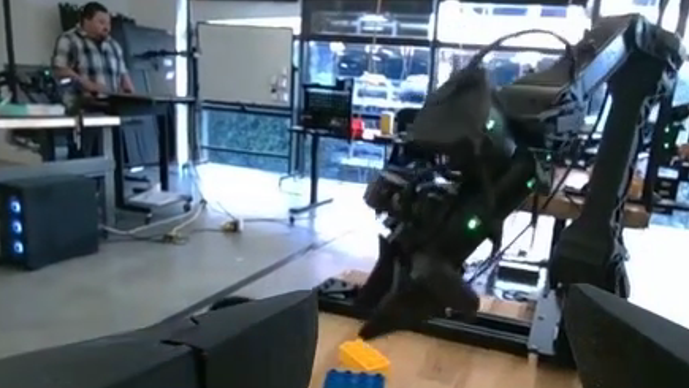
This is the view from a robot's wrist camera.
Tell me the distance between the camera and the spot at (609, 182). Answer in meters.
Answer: 0.57m.
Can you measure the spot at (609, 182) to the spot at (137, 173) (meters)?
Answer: 4.34m.
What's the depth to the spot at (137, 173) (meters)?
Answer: 4.42m.
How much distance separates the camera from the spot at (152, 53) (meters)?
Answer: 4.29m.
